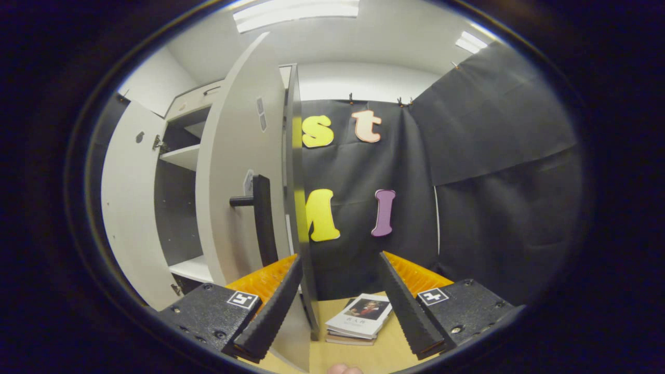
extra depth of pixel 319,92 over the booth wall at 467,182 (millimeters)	383
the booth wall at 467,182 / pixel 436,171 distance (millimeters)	228
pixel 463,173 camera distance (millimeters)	659
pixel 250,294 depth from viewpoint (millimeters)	68
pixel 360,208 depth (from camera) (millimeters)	840
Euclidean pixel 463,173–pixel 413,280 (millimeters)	854
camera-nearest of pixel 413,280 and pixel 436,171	pixel 413,280
